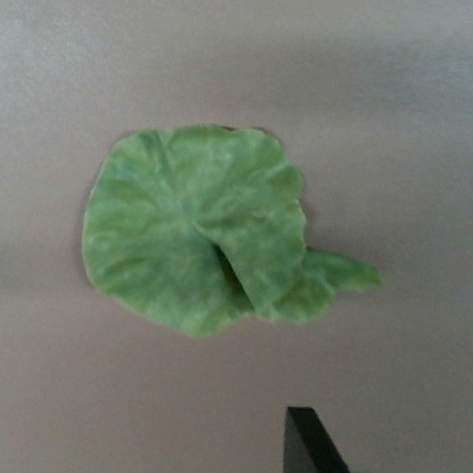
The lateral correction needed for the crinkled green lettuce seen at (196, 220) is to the right.
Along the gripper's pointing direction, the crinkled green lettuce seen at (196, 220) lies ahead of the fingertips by 122 millimetres.
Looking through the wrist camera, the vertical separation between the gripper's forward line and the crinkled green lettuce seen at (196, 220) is 53 millimetres up.
